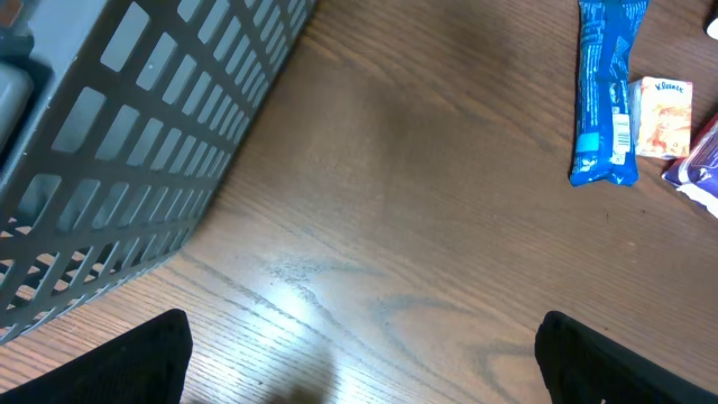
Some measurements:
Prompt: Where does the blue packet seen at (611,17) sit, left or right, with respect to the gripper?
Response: right

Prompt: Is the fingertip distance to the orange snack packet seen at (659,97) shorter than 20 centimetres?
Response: no

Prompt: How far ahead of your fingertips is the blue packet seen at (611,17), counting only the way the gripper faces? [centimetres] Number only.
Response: 33.2

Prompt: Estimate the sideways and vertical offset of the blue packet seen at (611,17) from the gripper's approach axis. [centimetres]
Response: right 24.9 and up 8.0

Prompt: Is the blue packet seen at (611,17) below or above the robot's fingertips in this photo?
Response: above

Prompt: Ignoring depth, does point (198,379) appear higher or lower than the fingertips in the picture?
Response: lower

